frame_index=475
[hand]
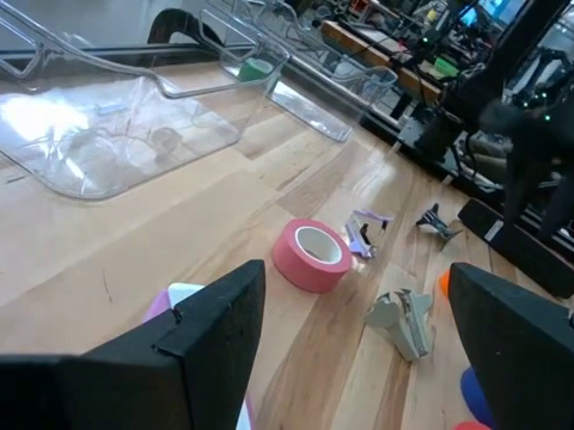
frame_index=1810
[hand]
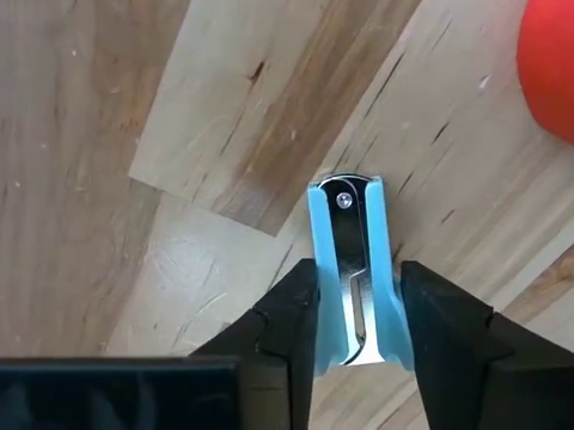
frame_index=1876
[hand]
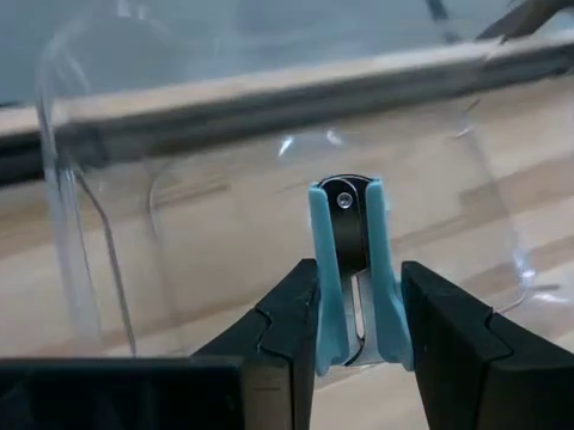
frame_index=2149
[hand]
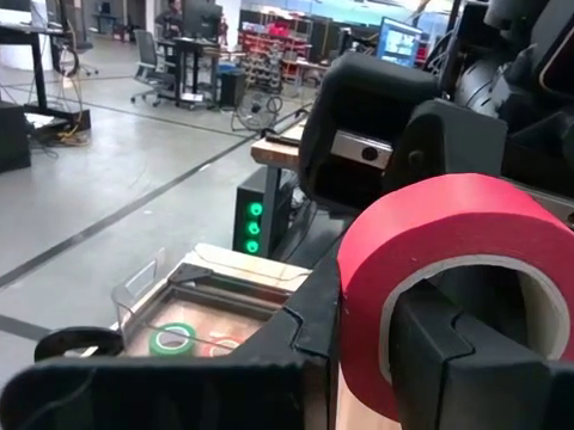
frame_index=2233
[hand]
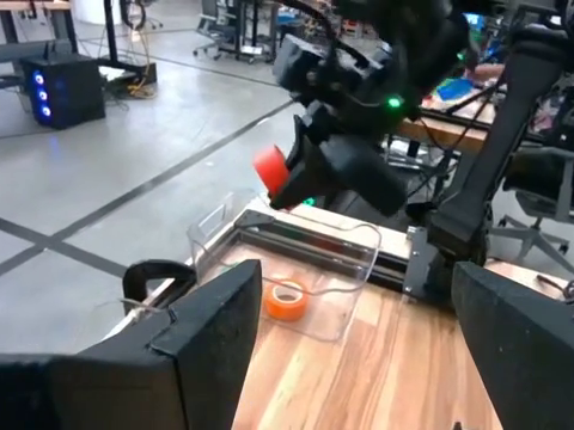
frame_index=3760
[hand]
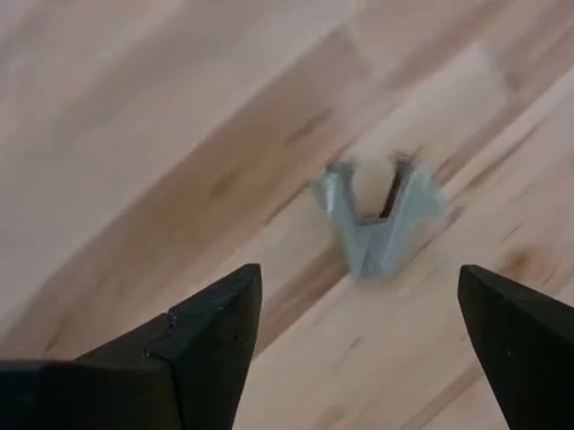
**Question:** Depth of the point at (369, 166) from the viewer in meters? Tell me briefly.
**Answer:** Maybe 0.178 m.

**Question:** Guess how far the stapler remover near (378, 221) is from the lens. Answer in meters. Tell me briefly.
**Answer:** I'd estimate 0.169 m.

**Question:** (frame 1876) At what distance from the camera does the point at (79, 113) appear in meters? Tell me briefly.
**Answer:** 0.226 m.

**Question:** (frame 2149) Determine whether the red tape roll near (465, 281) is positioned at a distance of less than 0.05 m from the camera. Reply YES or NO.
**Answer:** NO

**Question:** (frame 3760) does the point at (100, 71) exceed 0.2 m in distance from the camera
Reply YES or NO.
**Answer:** NO

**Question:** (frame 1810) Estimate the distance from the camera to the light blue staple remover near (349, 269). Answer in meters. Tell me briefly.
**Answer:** It's about 0.108 m away.

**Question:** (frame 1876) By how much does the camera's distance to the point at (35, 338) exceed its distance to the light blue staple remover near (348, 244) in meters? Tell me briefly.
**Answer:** The point at (35, 338) sits 0.098 m further back.

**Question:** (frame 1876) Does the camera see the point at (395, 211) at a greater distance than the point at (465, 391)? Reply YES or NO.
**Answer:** YES

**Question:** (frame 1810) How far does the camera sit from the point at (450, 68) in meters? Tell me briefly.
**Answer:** 0.094 m from the camera.

